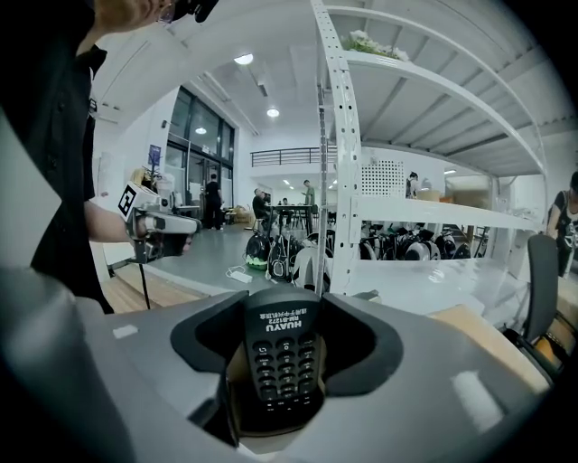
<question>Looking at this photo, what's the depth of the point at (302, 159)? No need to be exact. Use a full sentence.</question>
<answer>The camera is separated from the point at (302, 159) by 18ft.</answer>
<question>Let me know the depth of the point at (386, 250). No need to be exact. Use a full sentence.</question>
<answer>The camera's distance to the point at (386, 250) comes out to 5ft.</answer>
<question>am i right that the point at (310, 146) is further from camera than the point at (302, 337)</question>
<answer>Yes.</answer>
